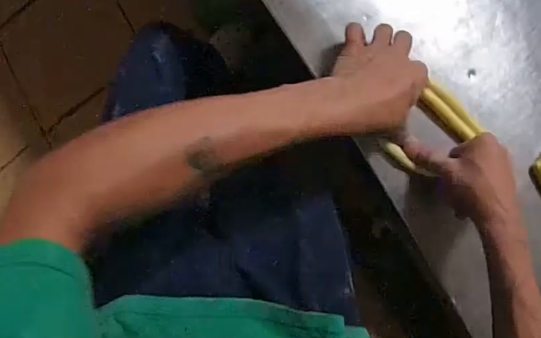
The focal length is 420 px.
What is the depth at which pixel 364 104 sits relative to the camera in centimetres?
31.6

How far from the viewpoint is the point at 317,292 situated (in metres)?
0.414

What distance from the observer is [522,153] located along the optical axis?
438 mm

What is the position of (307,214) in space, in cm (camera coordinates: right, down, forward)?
(3.9, 4.8, 43.9)

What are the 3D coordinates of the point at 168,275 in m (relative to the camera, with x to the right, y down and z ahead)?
(-0.105, 0.105, 0.402)

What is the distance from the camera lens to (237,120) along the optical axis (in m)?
0.273

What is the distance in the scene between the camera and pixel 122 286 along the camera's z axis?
1.301ft

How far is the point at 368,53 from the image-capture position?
354 mm

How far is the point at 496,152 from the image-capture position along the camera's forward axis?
0.361 m

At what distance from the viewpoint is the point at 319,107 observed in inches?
11.85

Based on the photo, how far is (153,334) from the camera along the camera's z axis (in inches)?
14.42
